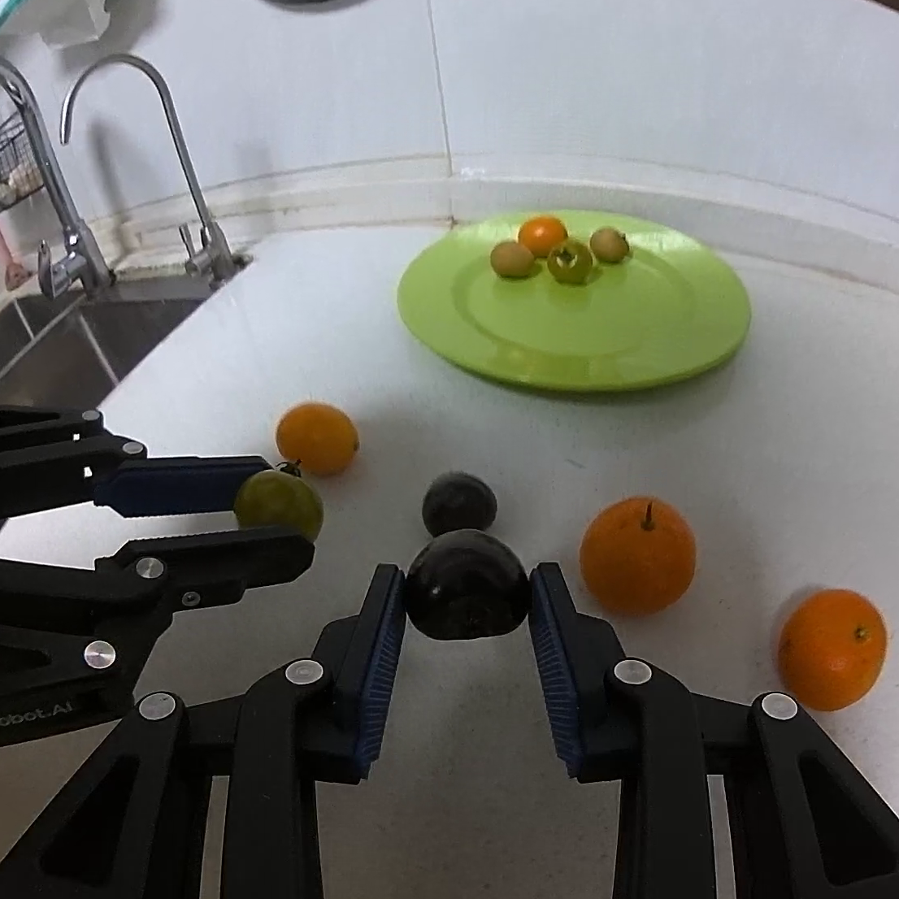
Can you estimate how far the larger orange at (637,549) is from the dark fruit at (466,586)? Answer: They're about 0.066 metres apart.
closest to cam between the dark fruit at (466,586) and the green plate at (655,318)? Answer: the dark fruit
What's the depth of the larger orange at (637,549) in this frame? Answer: Around 0.148 metres.
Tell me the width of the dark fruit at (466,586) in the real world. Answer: Approximately 0.029 metres.
